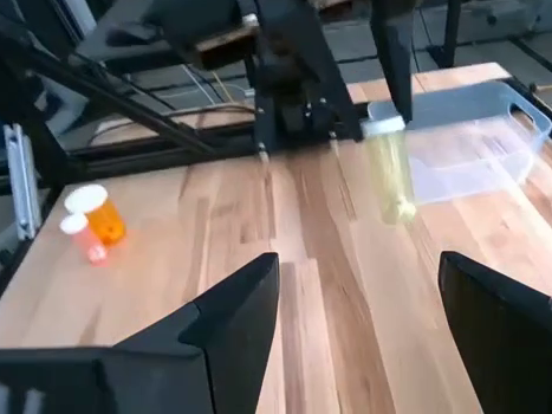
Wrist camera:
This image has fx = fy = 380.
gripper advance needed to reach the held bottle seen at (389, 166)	4.8in
